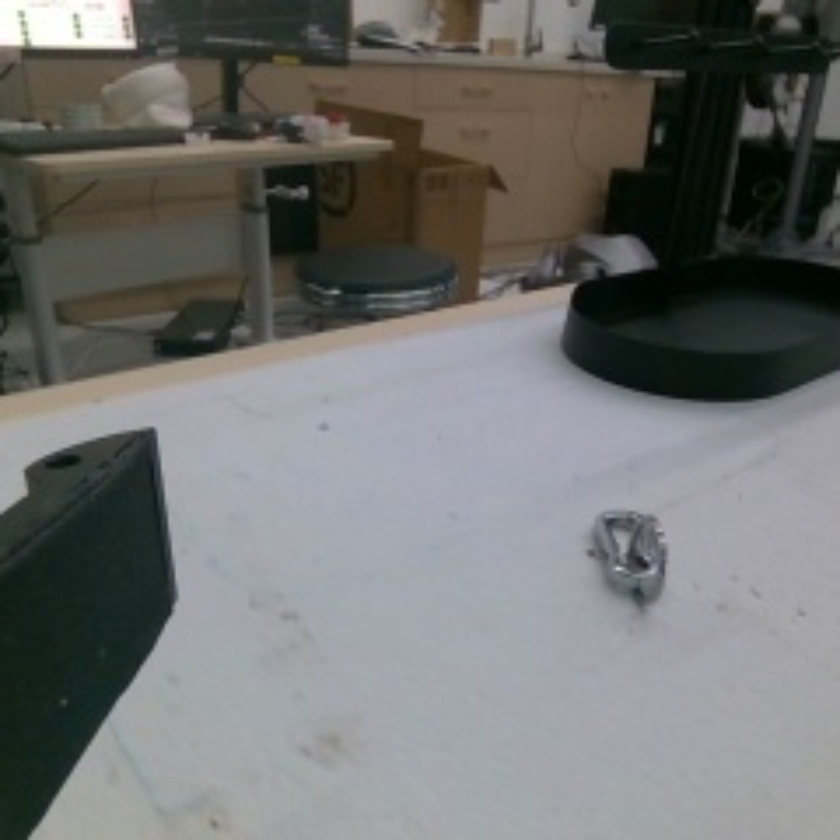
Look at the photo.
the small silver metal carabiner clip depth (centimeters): 27.4
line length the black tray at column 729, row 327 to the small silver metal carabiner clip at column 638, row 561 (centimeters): 32.9
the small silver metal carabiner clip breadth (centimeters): 2.3
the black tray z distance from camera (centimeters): 55.1
